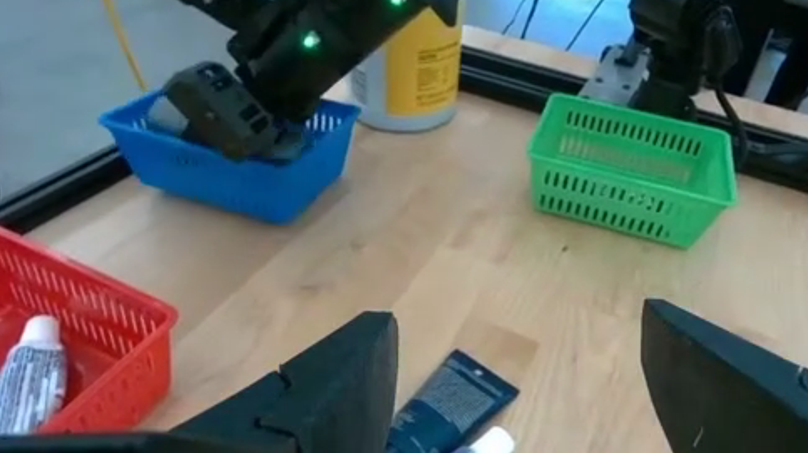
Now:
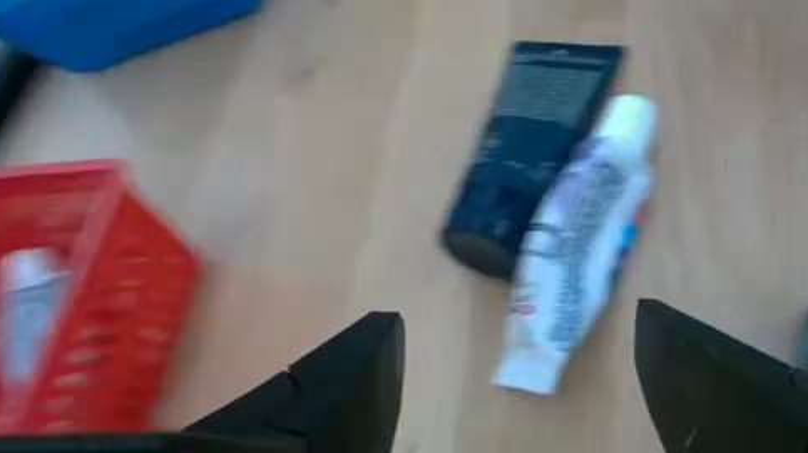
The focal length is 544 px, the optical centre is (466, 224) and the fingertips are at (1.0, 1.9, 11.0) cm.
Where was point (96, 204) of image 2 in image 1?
[148, 338]
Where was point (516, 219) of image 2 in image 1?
out of view
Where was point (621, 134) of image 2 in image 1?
out of view
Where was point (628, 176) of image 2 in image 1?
out of view
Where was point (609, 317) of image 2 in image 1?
out of view
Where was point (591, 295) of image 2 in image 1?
out of view
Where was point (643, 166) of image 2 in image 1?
out of view
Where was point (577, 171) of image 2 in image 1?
out of view
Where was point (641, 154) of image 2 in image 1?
out of view
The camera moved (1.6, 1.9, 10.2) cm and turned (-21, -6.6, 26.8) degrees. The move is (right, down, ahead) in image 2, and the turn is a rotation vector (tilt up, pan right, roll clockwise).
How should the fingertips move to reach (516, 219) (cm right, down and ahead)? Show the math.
Match in image 1: out of view, so can't triangulate
Estimated depth ≈ 16.2 cm
Right of the camera = (x - centre x) · depth / focal length = (516 - 466) · 16.2 / 544 = 1.5 cm
Down from the camera = (y - centre y) · depth / focal length = (219 - 224) · 16.2 / 544 = -0.1 cm
Offset = (right, down, depth) - fingertips = (1.5, -0.1, 16.2) - (1.0, 1.9, 11.0) = (0.5, -2.0, 5.2) cm
Would the fingertips close on that exact spot? no
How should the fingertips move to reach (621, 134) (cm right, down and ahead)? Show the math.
Match in image 1: out of view, so can't triangulate
Estimated depth ≈ 16.8 cm
Right of the camera = (x - centre x) · depth / focal length = (621 - 466) · 16.8 / 544 = 4.8 cm
Down from the camera = (y - centre y) · depth / focal length = (134 - 224) · 16.8 / 544 = -2.8 cm
Offset = (right, down, depth) - fingertips = (4.8, -2.8, 16.8) - (1.0, 1.9, 11.0) = (3.8, -4.7, 5.8) cm
Would the fingertips close on that exact spot? no
